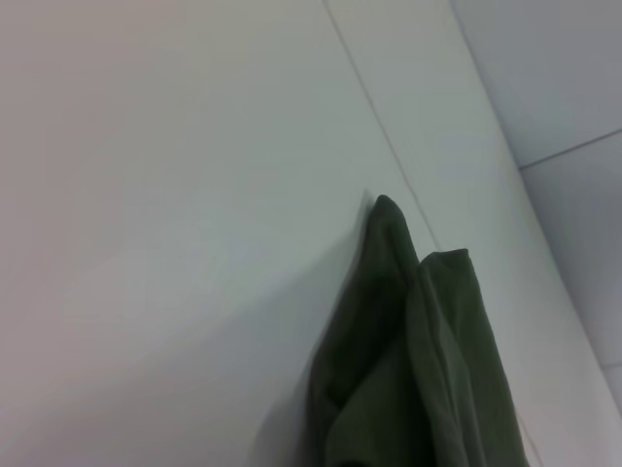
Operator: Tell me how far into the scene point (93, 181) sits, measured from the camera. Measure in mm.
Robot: Approximately 151mm
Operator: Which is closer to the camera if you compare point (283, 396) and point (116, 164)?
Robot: Point (116, 164)
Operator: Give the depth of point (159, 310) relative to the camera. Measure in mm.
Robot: Approximately 156mm
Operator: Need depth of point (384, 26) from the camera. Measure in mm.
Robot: Approximately 473mm
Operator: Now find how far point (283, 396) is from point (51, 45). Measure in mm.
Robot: Approximately 122mm
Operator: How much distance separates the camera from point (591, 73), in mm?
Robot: Approximately 809mm
